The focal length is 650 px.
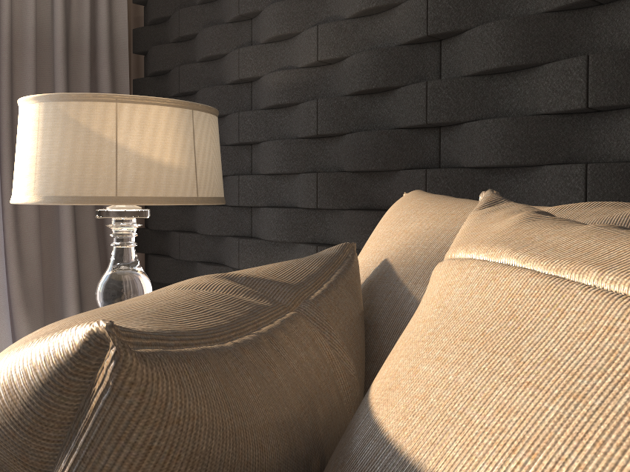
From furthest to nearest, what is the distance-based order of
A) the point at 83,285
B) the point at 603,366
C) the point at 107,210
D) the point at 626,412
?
the point at 83,285
the point at 107,210
the point at 603,366
the point at 626,412

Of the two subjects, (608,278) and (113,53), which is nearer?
(608,278)

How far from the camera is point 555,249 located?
1.12ft

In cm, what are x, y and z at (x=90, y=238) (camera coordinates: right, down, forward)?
(-86, 1, 264)

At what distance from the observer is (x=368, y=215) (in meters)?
1.61

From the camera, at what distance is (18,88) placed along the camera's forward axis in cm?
250

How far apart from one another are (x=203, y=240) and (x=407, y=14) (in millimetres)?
1158

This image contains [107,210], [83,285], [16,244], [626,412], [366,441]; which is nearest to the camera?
[626,412]

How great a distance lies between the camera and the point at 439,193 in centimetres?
144

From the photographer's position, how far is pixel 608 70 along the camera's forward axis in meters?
1.11

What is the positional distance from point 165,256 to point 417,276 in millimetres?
2053

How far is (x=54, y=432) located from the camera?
247 millimetres

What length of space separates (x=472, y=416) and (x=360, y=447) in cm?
7

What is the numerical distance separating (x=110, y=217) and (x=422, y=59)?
2.63ft

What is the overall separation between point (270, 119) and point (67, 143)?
73cm

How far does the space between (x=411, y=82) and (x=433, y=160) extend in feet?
0.64

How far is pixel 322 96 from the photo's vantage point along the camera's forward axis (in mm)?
1811

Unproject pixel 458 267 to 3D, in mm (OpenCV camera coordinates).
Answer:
(87, 19, 389)

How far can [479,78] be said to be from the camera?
136cm

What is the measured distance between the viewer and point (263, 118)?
6.59 ft

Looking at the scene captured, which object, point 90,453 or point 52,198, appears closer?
point 90,453

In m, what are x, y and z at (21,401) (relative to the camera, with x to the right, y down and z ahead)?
(-0.10, 0.06, 0.25)

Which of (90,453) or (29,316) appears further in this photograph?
(29,316)
